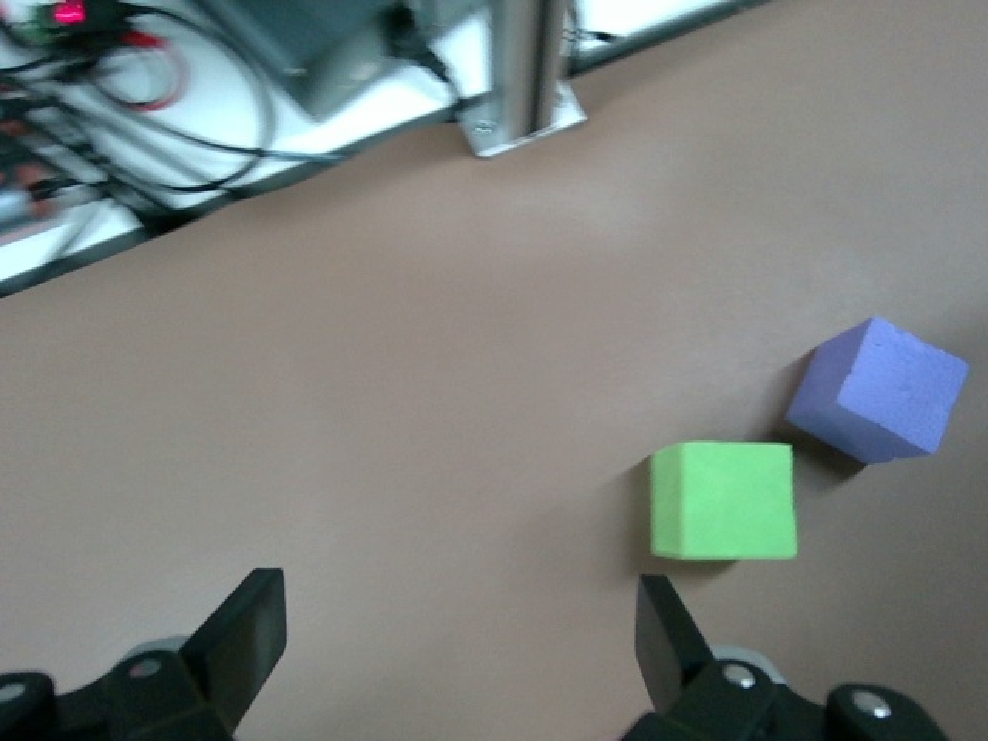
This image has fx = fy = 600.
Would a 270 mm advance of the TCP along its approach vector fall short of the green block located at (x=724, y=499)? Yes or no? No.
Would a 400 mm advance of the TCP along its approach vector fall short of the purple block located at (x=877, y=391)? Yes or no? No.
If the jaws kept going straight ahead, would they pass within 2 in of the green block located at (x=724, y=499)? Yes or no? No.
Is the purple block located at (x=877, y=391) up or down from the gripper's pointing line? Up.
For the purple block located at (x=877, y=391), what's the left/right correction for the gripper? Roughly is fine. Right by 22 cm.
